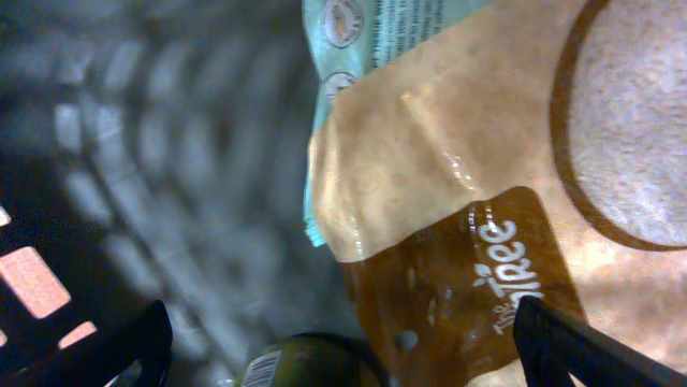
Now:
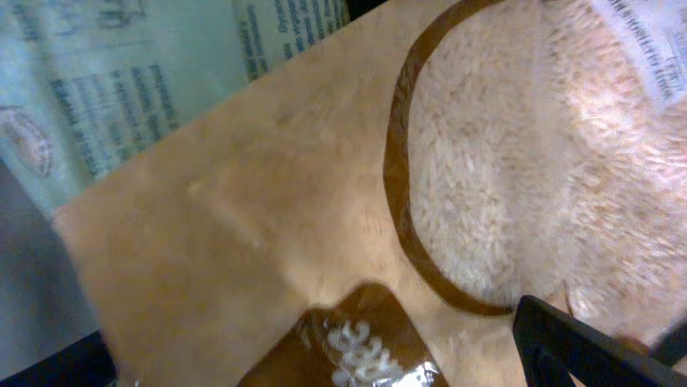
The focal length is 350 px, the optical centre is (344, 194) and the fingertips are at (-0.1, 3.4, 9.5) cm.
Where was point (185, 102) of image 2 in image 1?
[450, 13]
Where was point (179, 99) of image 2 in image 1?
[447, 10]
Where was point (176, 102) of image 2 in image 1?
[444, 12]
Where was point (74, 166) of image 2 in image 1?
[366, 43]
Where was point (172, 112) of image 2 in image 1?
[440, 19]
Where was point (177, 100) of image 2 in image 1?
[446, 11]
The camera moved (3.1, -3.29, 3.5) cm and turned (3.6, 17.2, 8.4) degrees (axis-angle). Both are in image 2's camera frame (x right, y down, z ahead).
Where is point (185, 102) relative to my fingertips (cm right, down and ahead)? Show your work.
In image 1: (450, 13)
Lens distortion: small
With the camera's turn undone = (450, 13) rotated by (-3.6, -17.2, -8.4) degrees = (317, 40)
Shift in x = 317 - 185 = 132 px
Pixels from centre = 317 - 344 = -27 px
Depth = (focal length · move right - pixels from centre · move ahead) / shift = (350 · 3.1 - (-27) · 3.5) / 132 = (1085 - (-94.5)) / 132 = 1179.5 / 132 = 8.9 cm
Right of the camera = (x - centre x) · depth / focal length = (185 - 344) · 8.9 / 350 = -4.0 cm
Down from the camera = (y - centre y) · depth / focal length = (102 - 194) · 8.9 / 350 = -2.3 cm
From the fingertips = (right, down, depth) - fingertips = (-4.0, -2.3, 8.9) - (-0.1, 3.4, 9.5) = (-3.9, -5.7, -0.6) cm
Would closing now pinch that exact spot? no
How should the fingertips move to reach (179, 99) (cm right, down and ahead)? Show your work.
In image 1: (447, 10)
Lens distortion: small
With the camera's turn undone = (447, 10) rotated by (-3.6, -17.2, -8.4) degrees = (314, 37)
Shift in x = 314 - 179 = 135 px
Pixels from centre = 314 - 344 = -30 px
Depth = (focal length · move right - pixels from centre · move ahead) / shift = (350 · 3.1 - (-30) · 3.5) / 135 = (1085 - (-105)) / 135 = 1190 / 135 = 8.8 cm
Right of the camera = (x - centre x) · depth / focal length = (179 - 344) · 8.8 / 350 = -4.1 cm
Down from the camera = (y - centre y) · depth / focal length = (99 - 194) · 8.8 / 350 = -2.4 cm
From the fingertips = (right, down, depth) - fingertips = (-4.1, -2.4, 8.8) - (-0.1, 3.4, 9.5) = (-4.0, -5.8, -0.7) cm
Would closing now pinch that exact spot? no
